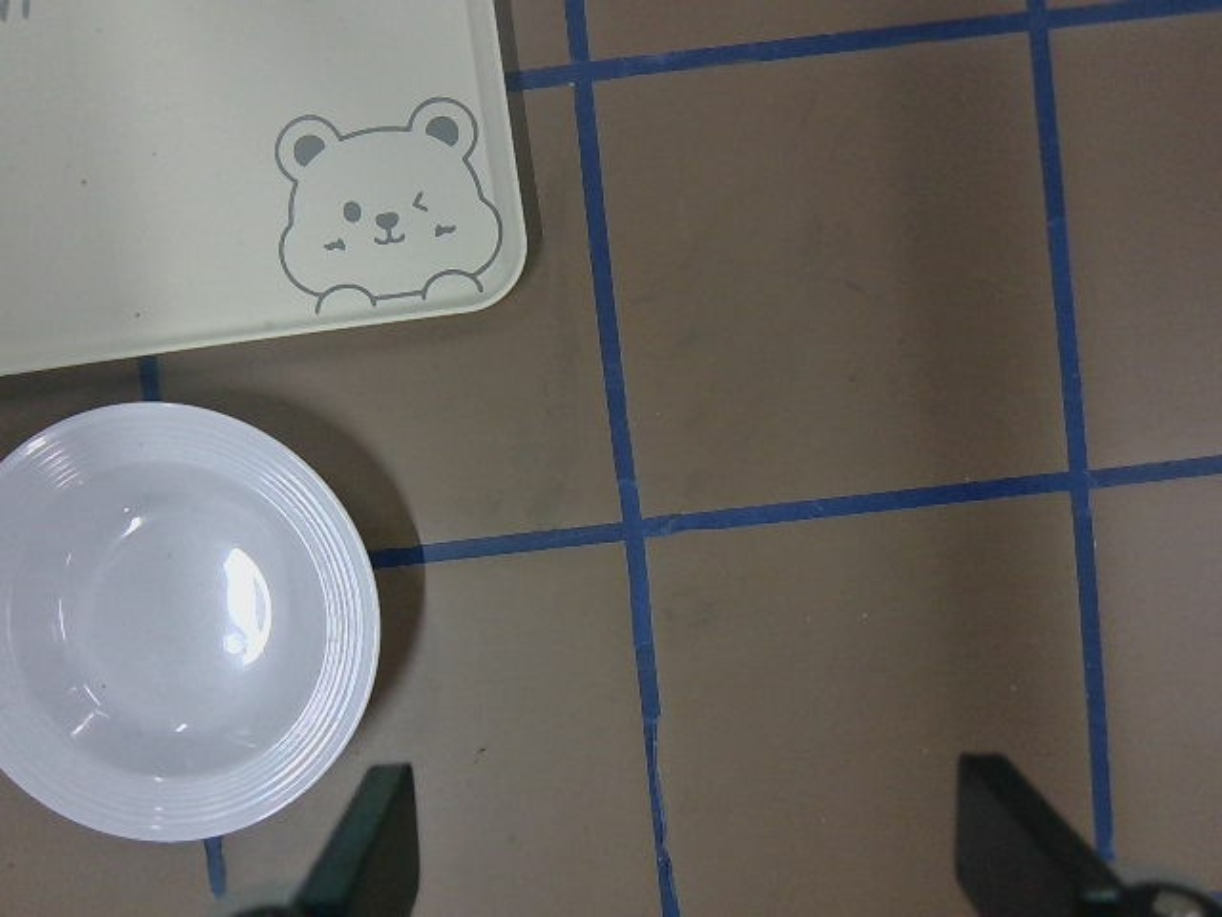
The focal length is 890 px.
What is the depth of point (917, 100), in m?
0.46
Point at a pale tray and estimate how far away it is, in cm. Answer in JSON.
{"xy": [191, 190], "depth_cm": 46.1}
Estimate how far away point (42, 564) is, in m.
0.46
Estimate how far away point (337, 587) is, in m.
0.45
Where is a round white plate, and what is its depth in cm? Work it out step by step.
Position in the image: (346, 631)
Edges: (189, 407), (189, 839)
Size in pixels = 839 - 407 = 432 px
Physical size ~ 22.4 cm
Depth = focal length * physical size / size in pixels = 890 * 22.4 / 432 = 46.1 cm
